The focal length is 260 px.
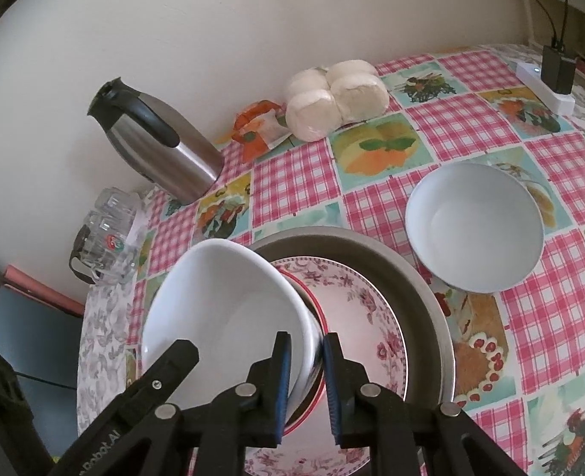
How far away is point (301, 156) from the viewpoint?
36.2 centimetres

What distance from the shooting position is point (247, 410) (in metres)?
0.067

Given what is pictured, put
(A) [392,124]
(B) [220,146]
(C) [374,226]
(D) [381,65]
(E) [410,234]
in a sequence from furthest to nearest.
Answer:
(B) [220,146]
(D) [381,65]
(A) [392,124]
(C) [374,226]
(E) [410,234]

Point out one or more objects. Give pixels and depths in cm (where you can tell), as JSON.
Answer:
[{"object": "power strip", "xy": [547, 85]}, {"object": "floral plate", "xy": [365, 333], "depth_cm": 17.5}, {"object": "wide grey metal dish", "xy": [425, 312], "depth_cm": 14.2}]

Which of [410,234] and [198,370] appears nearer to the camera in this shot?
[198,370]

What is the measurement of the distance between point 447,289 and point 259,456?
20.9cm

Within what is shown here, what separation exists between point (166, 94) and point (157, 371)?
55.2 centimetres

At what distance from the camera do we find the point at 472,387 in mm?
143

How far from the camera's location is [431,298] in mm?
143

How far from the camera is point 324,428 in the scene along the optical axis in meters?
0.152

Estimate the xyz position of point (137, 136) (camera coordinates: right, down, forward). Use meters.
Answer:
(-0.248, -0.170, 0.348)

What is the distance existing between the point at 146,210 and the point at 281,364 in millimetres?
615

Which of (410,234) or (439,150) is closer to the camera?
(410,234)

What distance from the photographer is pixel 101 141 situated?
502 millimetres

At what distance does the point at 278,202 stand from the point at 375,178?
0.127 m

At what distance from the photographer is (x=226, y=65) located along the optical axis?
429 millimetres

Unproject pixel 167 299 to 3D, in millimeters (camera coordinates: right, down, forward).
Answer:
(-81, 38, 153)

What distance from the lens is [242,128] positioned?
16.25 inches
